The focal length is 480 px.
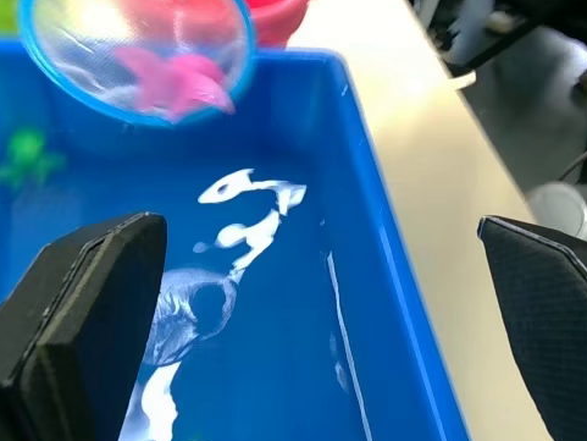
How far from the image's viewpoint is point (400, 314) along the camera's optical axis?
0.542 ft

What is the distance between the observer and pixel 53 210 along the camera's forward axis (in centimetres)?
23.9

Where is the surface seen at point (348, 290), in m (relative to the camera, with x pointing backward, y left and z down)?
(-0.218, -0.025, 0.031)

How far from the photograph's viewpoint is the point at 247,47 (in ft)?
0.603

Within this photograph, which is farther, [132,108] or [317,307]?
[317,307]

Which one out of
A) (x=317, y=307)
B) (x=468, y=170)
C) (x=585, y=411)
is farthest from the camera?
(x=468, y=170)

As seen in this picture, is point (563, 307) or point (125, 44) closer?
point (563, 307)

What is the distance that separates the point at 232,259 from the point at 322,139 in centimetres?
7.9

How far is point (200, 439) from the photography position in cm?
18.7

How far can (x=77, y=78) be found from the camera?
0.549 feet

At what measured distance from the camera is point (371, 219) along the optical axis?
191mm

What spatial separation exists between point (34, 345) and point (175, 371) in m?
0.156

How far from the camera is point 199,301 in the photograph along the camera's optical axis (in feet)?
0.737

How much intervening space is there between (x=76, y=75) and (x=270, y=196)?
0.122 m

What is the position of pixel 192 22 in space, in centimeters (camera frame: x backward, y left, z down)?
(-18.3, 3.9, -7.6)

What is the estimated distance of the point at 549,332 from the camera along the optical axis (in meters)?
0.073

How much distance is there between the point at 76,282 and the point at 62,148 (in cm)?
20.8

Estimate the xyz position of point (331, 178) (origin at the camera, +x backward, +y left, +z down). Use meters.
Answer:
(-0.245, -0.019, -0.021)

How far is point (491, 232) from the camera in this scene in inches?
3.65

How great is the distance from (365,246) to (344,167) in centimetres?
4.4

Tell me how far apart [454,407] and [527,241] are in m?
0.084

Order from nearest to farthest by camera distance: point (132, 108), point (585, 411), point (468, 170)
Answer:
point (585, 411), point (132, 108), point (468, 170)

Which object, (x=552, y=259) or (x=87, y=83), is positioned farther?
(x=87, y=83)
